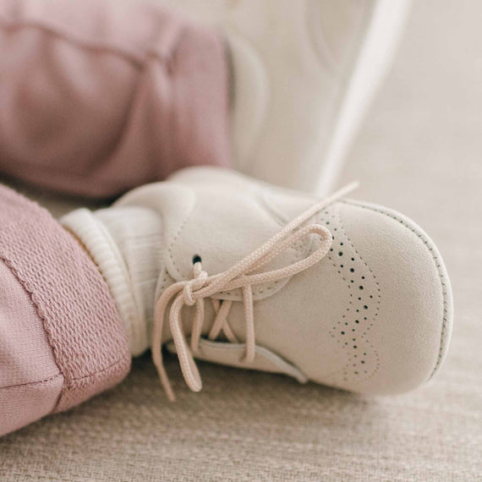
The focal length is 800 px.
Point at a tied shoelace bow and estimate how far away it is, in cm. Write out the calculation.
Pixel: (225, 284)
Edge pixels: (154, 362), (357, 184)
Apparent size = sqrt((357 - 154)^2 + (362 - 184)^2) = 270 px
Physical size: about 7.8 cm
Depth = focal length * physical size / apparent size = 800 * 7.8 / 270 = 23.1 cm
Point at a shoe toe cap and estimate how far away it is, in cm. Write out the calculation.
Pixel: (390, 299)
Edge pixels: (378, 206), (403, 391)
Apparent size = sqrt((403 - 378)^2 + (391 - 206)^2) = 187 px
Physical size: about 5.3 cm
Depth = focal length * physical size / apparent size = 800 * 5.3 / 187 = 22.7 cm
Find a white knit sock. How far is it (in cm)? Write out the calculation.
Pixel: (124, 260)
Edge pixels: (109, 208), (148, 347)
Apparent size = sqrt((148 - 109)^2 + (347 - 208)^2) = 144 px
Physical size: about 4.4 cm
Depth = focal length * physical size / apparent size = 800 * 4.4 / 144 = 24.4 cm
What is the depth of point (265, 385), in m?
0.262
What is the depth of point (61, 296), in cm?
22.8
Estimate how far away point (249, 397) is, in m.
0.259
